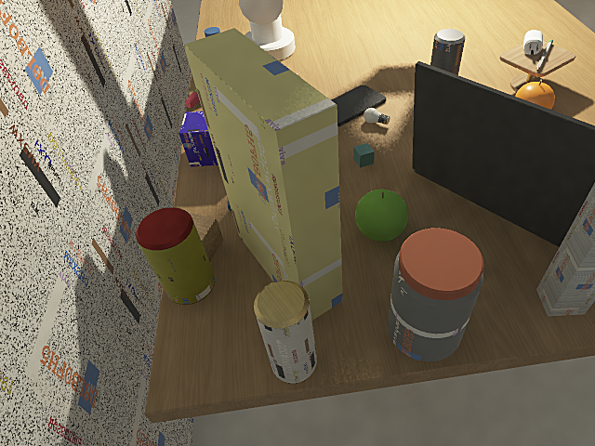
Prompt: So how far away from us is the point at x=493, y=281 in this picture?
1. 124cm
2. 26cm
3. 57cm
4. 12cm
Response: 3. 57cm

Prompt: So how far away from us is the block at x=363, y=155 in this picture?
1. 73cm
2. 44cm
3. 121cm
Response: 1. 73cm

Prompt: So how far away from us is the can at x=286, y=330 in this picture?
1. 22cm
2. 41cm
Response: 2. 41cm

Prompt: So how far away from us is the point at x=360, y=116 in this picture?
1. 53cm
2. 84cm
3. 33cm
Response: 2. 84cm

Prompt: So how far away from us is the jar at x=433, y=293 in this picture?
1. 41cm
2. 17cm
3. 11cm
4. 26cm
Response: 1. 41cm

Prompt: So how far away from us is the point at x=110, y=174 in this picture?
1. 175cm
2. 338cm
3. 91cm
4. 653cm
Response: 3. 91cm

